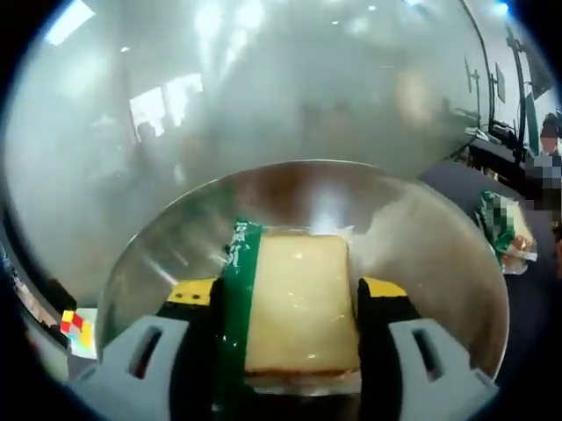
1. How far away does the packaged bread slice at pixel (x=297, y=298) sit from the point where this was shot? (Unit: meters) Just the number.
0.091
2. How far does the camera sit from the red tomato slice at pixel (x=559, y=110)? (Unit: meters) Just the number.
not in frame
